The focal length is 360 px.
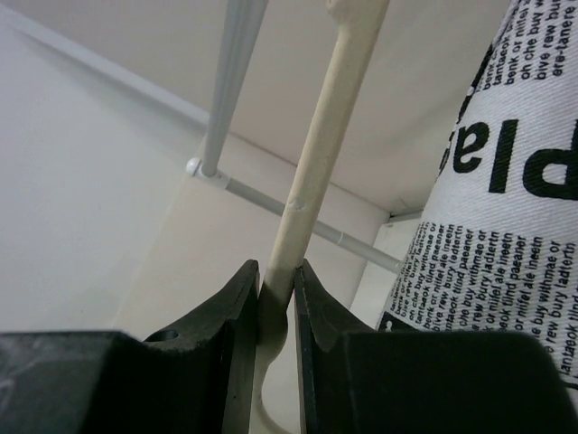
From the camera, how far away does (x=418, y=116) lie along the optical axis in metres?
0.55

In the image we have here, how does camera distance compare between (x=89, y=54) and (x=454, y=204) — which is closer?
(x=454, y=204)

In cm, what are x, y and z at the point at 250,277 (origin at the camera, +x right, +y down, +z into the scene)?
(-1.3, 1.9, 11.9)

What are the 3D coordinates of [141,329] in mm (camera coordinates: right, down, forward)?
(-361, 265, 857)

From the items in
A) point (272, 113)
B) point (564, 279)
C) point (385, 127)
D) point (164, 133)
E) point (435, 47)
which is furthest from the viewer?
point (164, 133)

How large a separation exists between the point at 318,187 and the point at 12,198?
3.202 ft

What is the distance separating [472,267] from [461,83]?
0.41 m

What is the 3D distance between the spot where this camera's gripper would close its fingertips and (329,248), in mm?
852

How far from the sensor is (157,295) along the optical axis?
87.2cm

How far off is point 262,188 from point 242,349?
882 millimetres

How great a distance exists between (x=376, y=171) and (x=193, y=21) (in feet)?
1.55

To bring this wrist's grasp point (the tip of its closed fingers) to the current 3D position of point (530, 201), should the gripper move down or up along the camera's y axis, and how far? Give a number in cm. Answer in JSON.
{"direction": "up", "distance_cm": 2.5}

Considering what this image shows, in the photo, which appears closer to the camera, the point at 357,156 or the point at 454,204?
the point at 454,204

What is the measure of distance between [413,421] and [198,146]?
3.163 ft

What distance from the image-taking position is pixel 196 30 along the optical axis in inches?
23.66

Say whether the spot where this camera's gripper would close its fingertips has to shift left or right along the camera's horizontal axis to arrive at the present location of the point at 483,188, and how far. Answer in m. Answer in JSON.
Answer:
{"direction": "right", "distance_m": 0.070}

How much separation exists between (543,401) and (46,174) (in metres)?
1.03

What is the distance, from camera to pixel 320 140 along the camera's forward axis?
0.11m

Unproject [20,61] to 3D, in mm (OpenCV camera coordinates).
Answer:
(-660, -384, 861)

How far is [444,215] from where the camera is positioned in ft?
0.41

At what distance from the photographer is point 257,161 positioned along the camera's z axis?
961mm

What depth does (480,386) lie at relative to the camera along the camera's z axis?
0.03 m

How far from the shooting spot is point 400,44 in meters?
0.43

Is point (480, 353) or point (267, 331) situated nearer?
point (480, 353)

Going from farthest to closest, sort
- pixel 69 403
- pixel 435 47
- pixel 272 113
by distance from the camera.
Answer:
pixel 272 113 → pixel 435 47 → pixel 69 403

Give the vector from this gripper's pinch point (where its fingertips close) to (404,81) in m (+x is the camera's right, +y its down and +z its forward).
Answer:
(0.162, -0.210, 0.342)

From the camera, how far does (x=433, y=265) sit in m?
0.12
